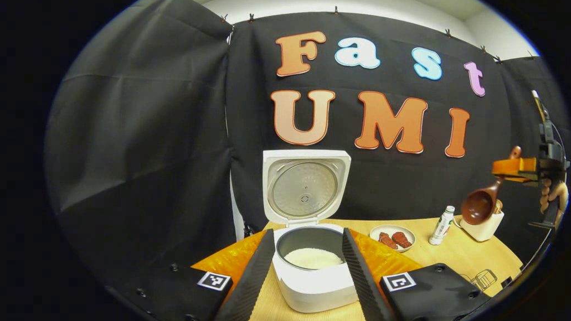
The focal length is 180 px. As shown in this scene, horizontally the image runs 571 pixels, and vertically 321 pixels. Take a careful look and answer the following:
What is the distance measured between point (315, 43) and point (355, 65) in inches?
9.88

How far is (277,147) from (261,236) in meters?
0.805

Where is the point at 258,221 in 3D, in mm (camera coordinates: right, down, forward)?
(-178, 434, 1059)

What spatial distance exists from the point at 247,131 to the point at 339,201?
2.156ft

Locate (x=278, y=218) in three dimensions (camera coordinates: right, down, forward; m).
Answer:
(-0.022, 0.184, 0.475)

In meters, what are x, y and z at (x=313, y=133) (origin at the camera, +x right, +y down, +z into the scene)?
(0.130, -0.146, 0.829)

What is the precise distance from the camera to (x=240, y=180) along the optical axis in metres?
0.996

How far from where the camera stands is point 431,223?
62.0 centimetres

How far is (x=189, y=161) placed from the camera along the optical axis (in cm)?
70.2

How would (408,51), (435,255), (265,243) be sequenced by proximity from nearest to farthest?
(265,243)
(435,255)
(408,51)

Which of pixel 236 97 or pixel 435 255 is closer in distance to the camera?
pixel 435 255

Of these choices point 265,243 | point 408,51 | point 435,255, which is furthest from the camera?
point 408,51

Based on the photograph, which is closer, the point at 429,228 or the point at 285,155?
the point at 285,155

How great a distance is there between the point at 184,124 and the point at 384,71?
0.944 m

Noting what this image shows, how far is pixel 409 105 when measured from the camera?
0.642m

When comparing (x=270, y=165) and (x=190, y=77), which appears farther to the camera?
(x=190, y=77)

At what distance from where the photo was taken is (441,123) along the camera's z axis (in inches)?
23.60

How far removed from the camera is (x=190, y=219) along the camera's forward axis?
0.689 metres

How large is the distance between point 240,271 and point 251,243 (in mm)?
39

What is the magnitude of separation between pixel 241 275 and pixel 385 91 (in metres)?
0.885

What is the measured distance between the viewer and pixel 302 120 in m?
0.833

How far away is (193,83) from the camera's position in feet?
2.141

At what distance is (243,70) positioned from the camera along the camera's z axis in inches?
33.58
